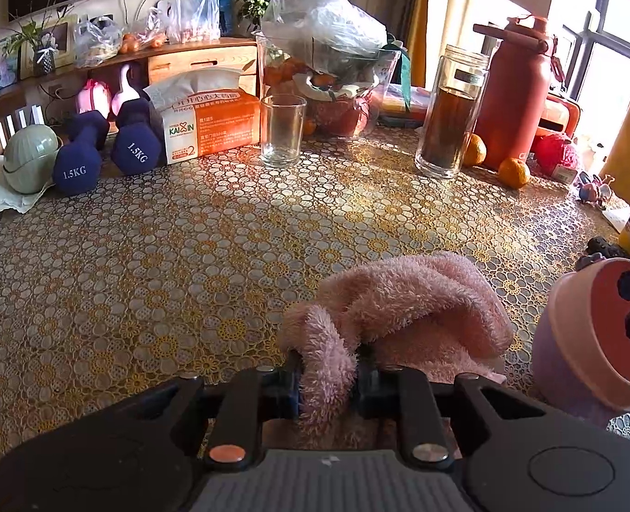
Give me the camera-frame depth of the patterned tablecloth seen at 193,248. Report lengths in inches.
11.5 in.
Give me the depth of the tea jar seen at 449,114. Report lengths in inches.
15.2 in.
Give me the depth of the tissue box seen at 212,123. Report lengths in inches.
15.6 in.
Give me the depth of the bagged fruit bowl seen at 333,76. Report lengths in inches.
17.8 in.
